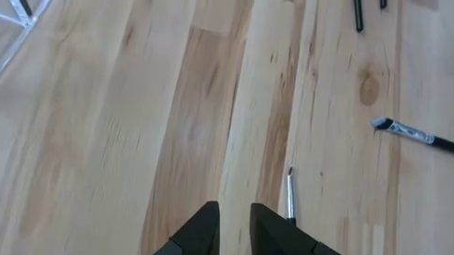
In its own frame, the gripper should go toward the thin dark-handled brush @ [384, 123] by 12.6 cm right and 0.7 cm up.
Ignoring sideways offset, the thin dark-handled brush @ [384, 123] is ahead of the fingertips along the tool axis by 13.9 cm.
